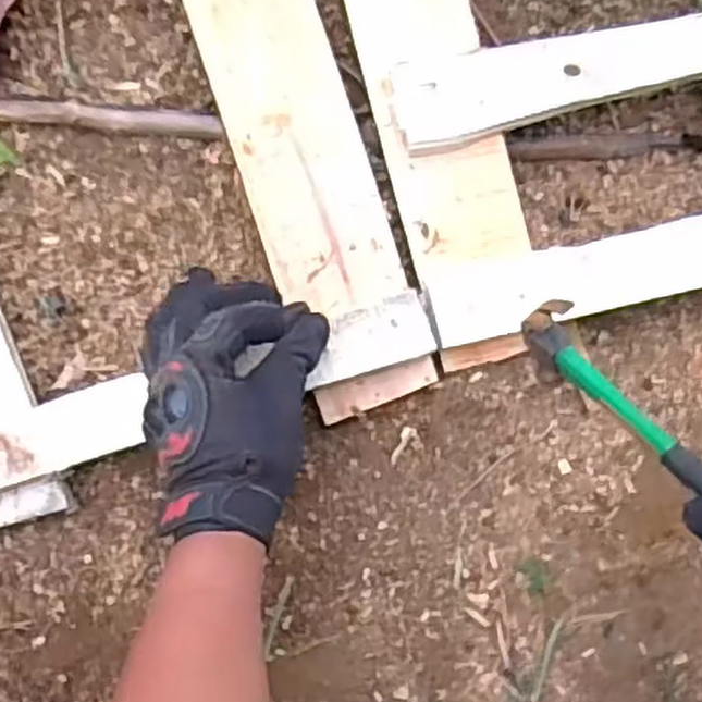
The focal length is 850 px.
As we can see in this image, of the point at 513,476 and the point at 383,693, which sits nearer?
the point at 383,693

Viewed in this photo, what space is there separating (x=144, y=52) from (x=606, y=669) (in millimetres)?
547

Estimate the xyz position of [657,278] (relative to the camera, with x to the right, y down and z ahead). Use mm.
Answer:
(228, -53, 612)

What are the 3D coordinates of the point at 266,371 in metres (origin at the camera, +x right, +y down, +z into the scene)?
(-0.047, 0.014, 0.514)

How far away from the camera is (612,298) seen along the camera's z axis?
612mm

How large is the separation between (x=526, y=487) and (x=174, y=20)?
0.425 meters

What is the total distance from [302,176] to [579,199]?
227 mm

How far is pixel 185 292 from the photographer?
55.4 centimetres

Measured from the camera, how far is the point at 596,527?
0.586m

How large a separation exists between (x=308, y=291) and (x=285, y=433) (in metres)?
0.143

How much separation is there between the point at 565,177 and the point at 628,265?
0.382 feet

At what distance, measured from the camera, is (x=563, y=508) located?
0.595 metres

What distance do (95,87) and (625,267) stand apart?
403 mm

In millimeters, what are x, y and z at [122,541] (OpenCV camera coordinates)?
(-150, 130, 590)

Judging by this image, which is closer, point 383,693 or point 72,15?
point 383,693

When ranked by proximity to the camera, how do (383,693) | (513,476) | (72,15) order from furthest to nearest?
1. (72,15)
2. (513,476)
3. (383,693)

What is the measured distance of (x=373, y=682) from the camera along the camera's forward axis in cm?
54.7

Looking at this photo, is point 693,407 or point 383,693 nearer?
point 383,693

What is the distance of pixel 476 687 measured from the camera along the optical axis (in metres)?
0.539

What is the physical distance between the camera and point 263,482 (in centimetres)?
48.7

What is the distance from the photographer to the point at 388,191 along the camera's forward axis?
645 mm

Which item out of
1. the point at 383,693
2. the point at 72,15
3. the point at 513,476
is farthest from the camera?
the point at 72,15

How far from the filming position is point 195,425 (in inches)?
19.19
